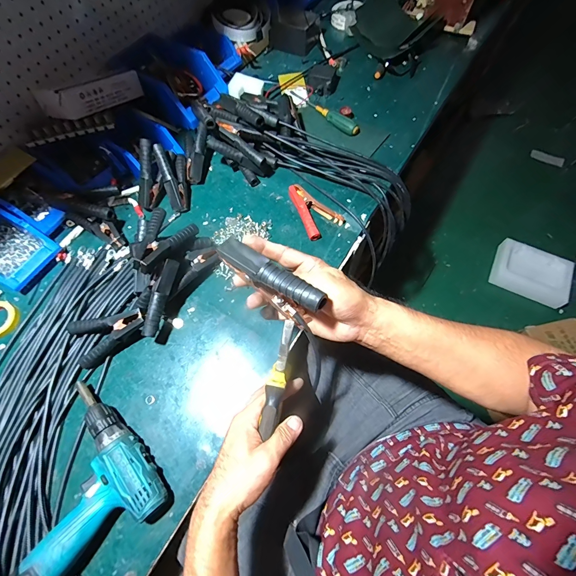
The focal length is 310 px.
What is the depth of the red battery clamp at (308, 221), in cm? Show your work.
Opposite edges: (294, 184), (320, 238)
True size across the line of sight ≈ 12.9 cm
Size in pixels = sqrt((320 - 294)^2 + (238 - 184)^2) = 60 px
Distance = focal length * true size / size in pixels = 310 * 12.9 / 60 = 66.7 cm
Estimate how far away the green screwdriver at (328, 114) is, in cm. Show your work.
Opposite edges: (288, 89), (357, 134)
True size across the line of sight ≈ 21.1 cm
Size in pixels = sqrt((357 - 288)^2 + (134 - 89)^2) = 82 px
Distance = focal length * true size / size in pixels = 310 * 21.1 / 82 = 79.8 cm
